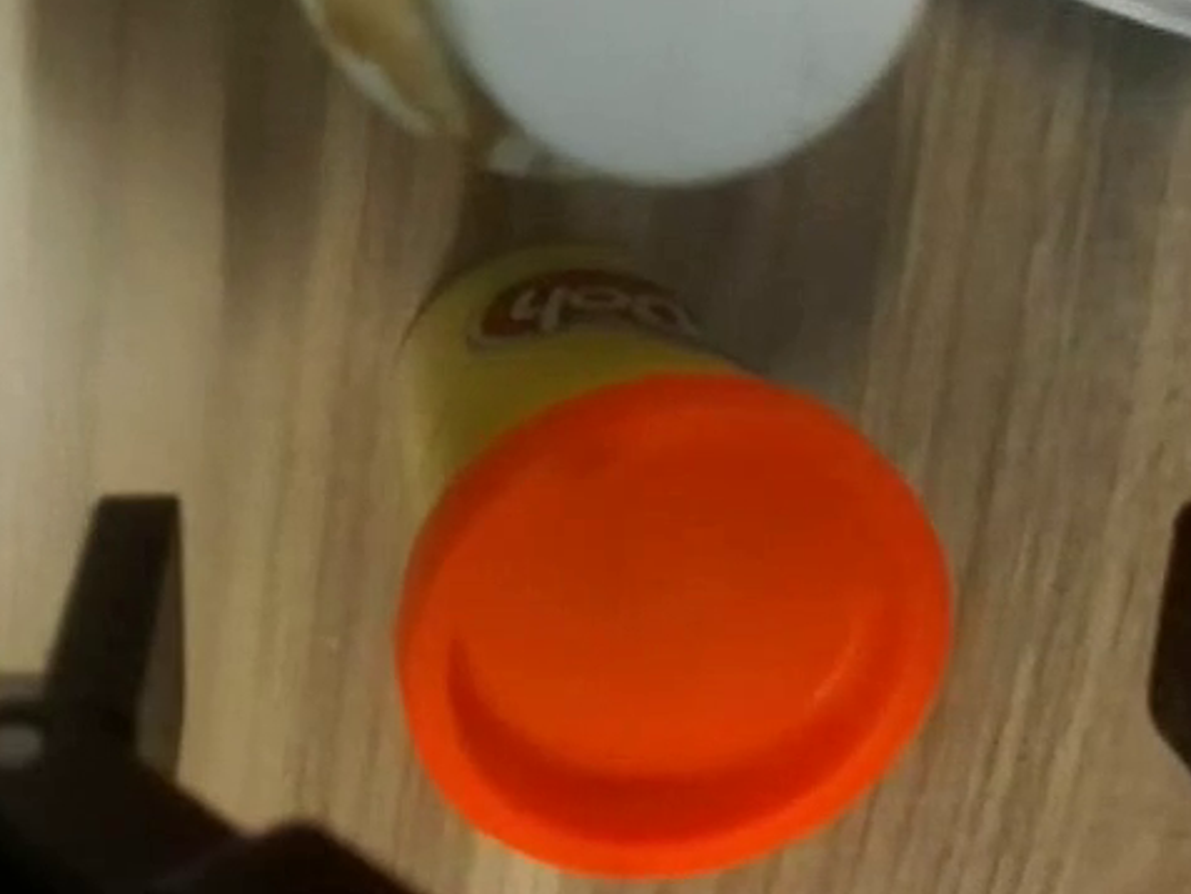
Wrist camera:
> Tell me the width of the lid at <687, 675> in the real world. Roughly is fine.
Around 5cm, I'd say.
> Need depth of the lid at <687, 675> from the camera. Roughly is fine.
It's about 17cm away.
